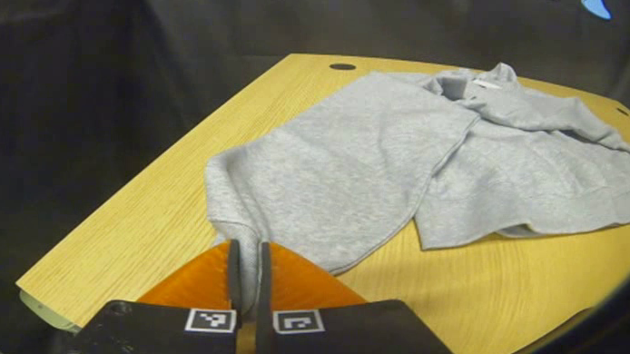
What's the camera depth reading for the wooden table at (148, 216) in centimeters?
20.4 cm

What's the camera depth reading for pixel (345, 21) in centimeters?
60.5 cm

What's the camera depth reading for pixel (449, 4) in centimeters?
52.9 cm

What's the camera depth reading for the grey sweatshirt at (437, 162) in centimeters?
22.9 cm

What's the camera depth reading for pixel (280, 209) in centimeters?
20.4 cm

